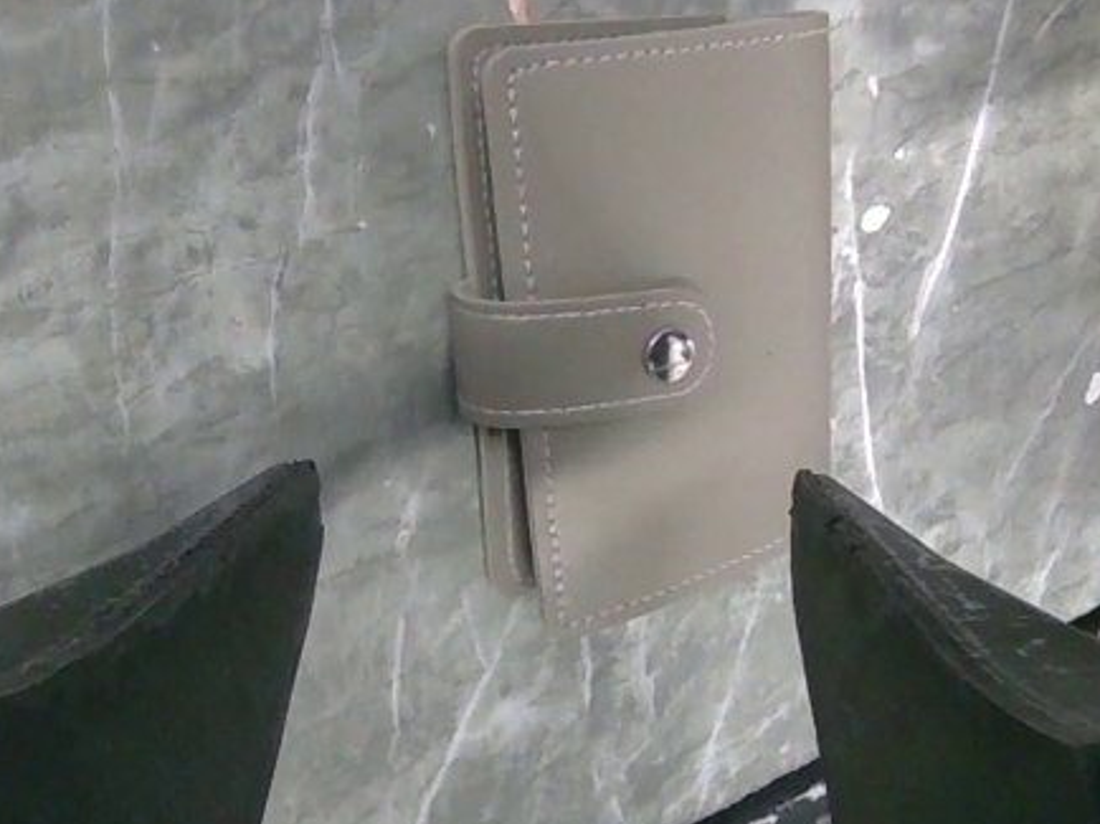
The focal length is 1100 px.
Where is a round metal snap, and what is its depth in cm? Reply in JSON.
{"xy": [670, 348], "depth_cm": 18.6}
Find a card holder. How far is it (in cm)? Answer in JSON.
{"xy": [642, 128], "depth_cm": 17.7}
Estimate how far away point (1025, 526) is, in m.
0.301
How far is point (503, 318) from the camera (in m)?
0.174
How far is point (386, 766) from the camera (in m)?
0.205
